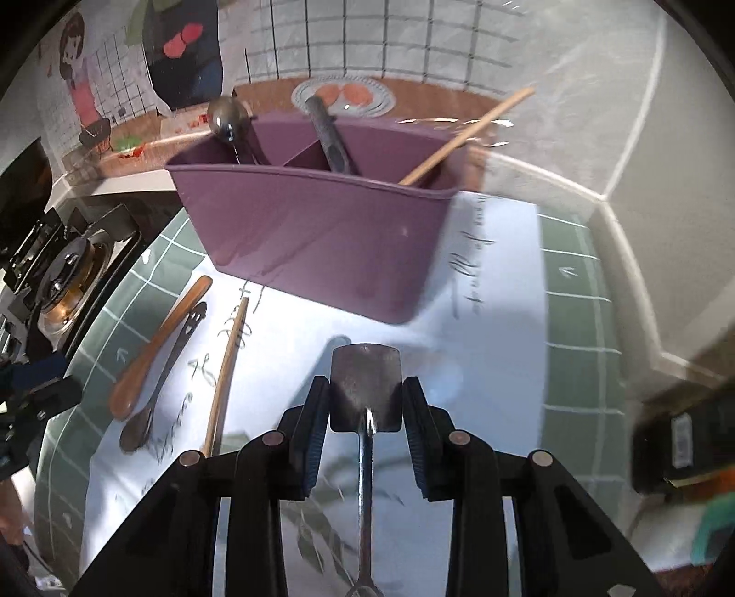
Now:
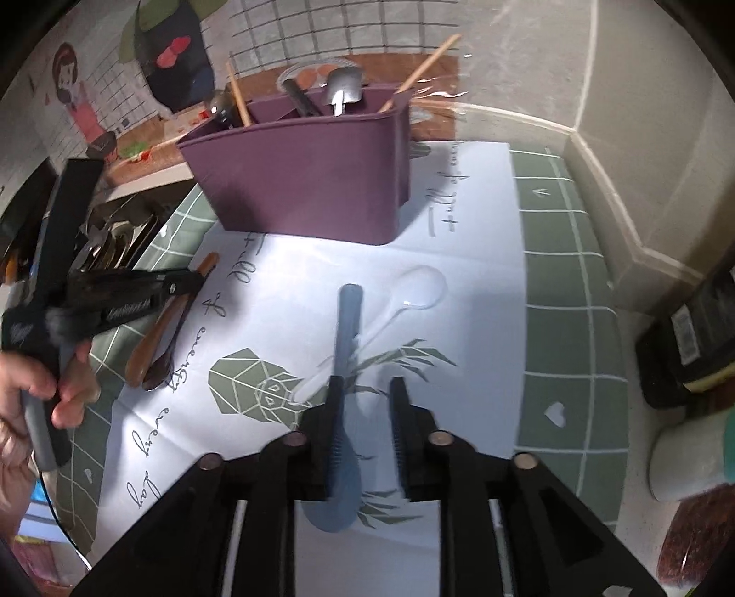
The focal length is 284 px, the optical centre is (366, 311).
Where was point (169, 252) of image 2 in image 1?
[151, 284]
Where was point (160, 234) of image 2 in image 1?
[142, 259]
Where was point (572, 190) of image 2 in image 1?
[598, 272]
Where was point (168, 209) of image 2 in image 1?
[154, 220]
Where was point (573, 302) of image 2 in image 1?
[587, 403]
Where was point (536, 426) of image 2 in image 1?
hidden
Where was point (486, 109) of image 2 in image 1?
[519, 163]
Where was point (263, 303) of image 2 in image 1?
[261, 379]
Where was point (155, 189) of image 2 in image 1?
[144, 193]
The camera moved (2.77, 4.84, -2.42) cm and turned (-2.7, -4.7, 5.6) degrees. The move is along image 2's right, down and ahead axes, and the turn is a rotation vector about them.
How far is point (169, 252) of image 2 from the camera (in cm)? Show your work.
Match in image 1: (151, 284)
Lens distortion: too large to triangulate
Estimated depth: about 25.2 cm
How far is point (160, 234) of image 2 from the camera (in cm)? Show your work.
Match in image 1: (142, 259)
Lens distortion: too large to triangulate
Estimated depth: about 26.0 cm
